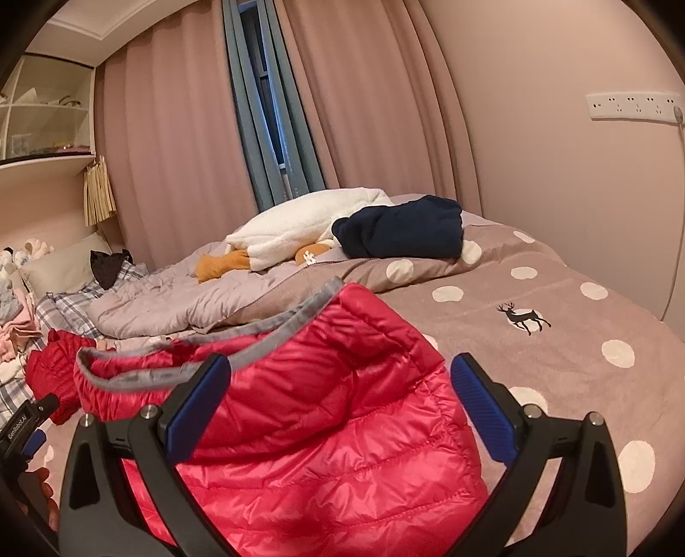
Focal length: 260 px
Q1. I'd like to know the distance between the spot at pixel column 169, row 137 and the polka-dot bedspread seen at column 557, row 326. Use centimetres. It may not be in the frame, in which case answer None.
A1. 185.1

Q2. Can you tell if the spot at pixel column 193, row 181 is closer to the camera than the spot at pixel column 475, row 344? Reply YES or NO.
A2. NO

